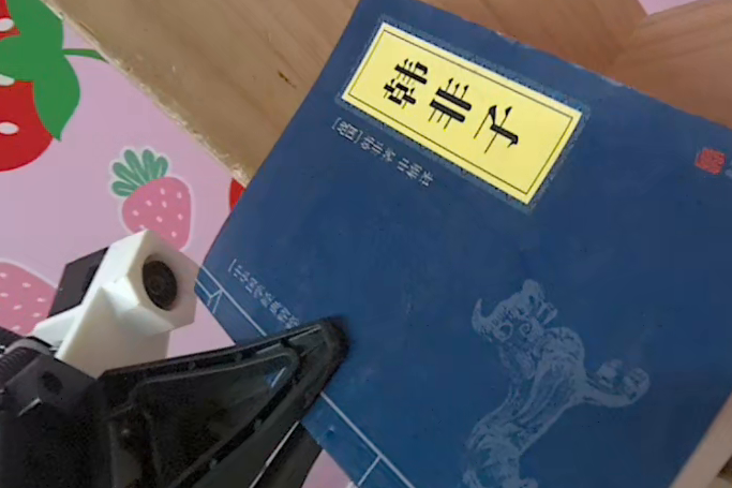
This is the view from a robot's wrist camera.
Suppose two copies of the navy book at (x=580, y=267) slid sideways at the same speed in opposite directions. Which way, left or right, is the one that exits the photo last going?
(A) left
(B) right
(A)
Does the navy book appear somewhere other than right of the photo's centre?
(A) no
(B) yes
(A)
